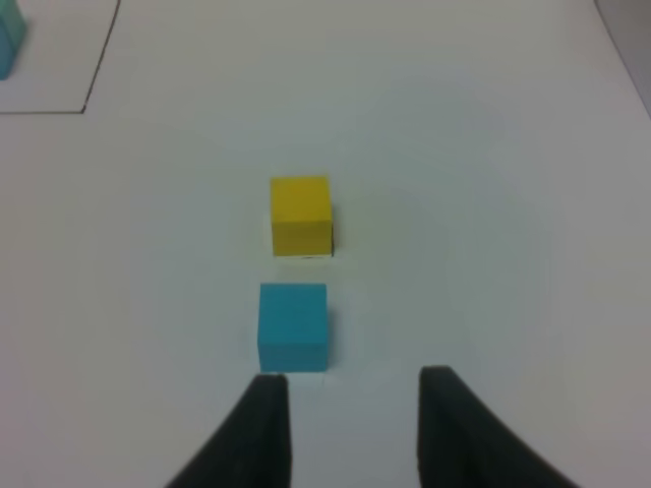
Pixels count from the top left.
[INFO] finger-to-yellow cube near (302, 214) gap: 29.2cm
